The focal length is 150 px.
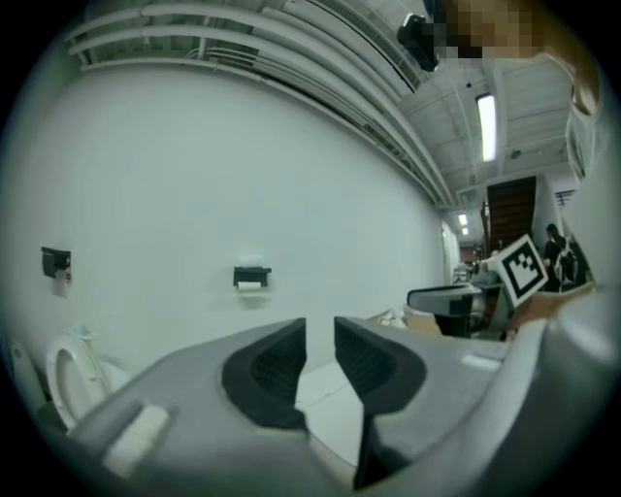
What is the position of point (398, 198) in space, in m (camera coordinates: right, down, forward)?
(1.118, -0.628, 1.707)

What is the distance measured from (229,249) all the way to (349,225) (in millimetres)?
857

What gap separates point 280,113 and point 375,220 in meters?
1.24

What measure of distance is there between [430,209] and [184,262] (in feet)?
12.96

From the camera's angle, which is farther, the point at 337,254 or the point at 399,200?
the point at 399,200

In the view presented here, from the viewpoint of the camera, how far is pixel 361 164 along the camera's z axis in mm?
1323

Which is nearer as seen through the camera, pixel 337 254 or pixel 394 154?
pixel 337 254

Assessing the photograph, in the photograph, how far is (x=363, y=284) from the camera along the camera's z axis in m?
1.16

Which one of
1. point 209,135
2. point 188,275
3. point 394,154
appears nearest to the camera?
point 188,275

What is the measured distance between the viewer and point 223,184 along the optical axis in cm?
65.1

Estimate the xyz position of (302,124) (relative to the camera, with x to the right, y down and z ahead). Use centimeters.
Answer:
(-8.4, -97.3, 96.9)

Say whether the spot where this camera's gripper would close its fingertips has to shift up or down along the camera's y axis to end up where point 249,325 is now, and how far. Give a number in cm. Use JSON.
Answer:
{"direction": "down", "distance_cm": 34.9}

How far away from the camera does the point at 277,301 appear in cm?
75.7

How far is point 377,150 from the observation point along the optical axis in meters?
1.60

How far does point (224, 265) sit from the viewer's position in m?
0.63

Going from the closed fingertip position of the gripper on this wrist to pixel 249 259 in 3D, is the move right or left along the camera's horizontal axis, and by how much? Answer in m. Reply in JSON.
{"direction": "left", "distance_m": 0.287}

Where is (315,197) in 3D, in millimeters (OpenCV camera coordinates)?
(21, -334, 967)

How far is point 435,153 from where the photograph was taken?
4.789ft

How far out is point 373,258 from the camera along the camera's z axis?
1.26 meters

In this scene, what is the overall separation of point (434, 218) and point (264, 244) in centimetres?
377.3

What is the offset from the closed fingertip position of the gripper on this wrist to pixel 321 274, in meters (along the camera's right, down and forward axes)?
(0.050, 0.126, 0.823)

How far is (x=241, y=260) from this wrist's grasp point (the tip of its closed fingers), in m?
0.58

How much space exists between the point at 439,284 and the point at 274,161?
3.98 m

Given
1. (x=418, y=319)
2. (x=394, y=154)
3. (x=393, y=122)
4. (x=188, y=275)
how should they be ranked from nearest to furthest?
1. (x=188, y=275)
2. (x=418, y=319)
3. (x=393, y=122)
4. (x=394, y=154)

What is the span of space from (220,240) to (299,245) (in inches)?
16.88

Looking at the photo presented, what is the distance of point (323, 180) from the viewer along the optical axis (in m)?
1.02

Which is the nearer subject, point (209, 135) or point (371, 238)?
point (209, 135)
